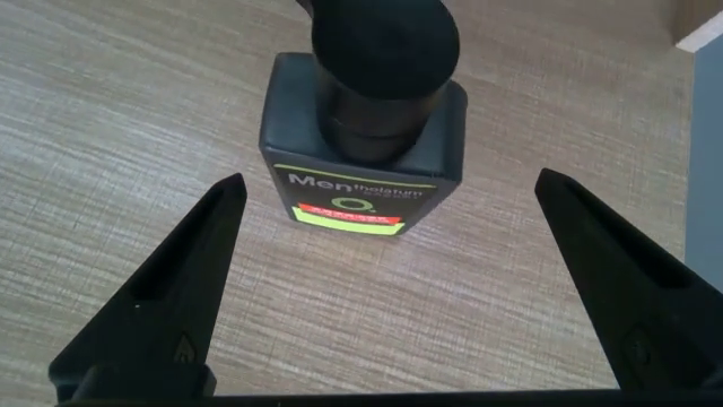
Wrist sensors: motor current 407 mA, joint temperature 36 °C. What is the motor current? 407 mA
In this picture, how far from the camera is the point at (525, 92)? 9.2 inches
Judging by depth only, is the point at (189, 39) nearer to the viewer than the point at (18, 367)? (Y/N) N
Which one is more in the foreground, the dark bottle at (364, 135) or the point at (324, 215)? the dark bottle at (364, 135)
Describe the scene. A dark bottle with a black top and a label reading "Mentholatum" stands on a light wood-grain surface. Two black gripper fingers are spread open at the lower left and right. A grey-blue area and the corner of a brown object show at the right edge.
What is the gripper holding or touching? The open gripper does not appear to be holding or touching anything.
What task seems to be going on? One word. Grasping
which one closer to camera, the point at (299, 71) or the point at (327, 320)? the point at (299, 71)
